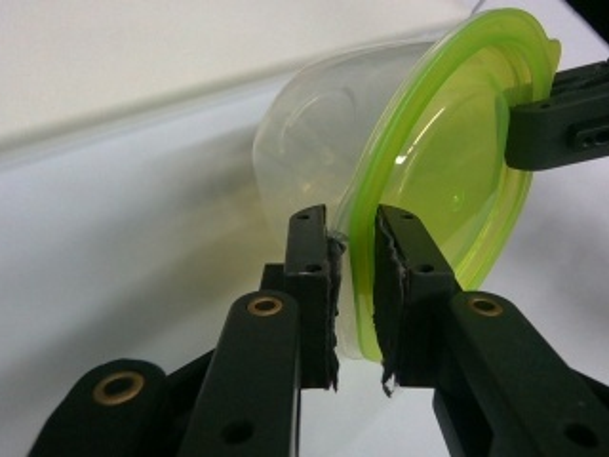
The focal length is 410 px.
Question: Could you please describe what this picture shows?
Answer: A black robotic gripper holds the edge of a clear plastic container with a translucent lime-green lid, tilted on its side above a white surface, while another black gripper part touches the lid from the right.

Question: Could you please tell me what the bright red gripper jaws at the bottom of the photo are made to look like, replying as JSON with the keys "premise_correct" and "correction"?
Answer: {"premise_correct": false, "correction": "The gripper jaws at the bottom of the photo are black, not bright red."}

Question: Which lies at the greater depth: the container at (442, 160) or the spot at pixel (394, 237)?
Answer: the container at (442, 160)

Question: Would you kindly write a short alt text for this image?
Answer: Black gripper jaws grasping the rim of a clear plastic tub with a green lid.

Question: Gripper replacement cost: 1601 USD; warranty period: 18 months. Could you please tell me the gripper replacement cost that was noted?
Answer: 1601 USD

Question: Determine the distance from the container at (442, 160) to the spot at pixel (450, 120). Roughly is fine.
Answer: 13mm

